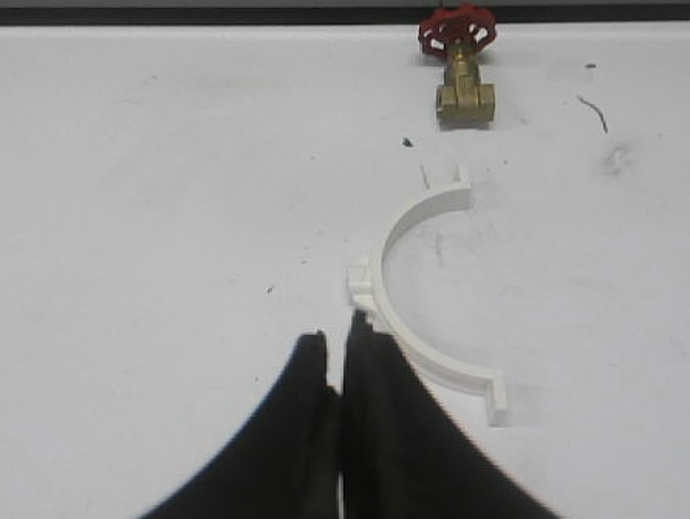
Which lies at a shorter distance from the camera: the point at (169,296) or the point at (109,499)?
Answer: The point at (109,499)
Which of the point at (444,45) and the point at (557,287) is at the greater distance from the camera?
Answer: The point at (444,45)
how far away is the point at (328,450) from the camera in this shot
Answer: 0.098 meters
So how far away from us is the point at (559,496) in this picture?
Answer: 0.348 meters
How far from the camera would you say the point at (149,425) is?
Answer: 0.361 meters
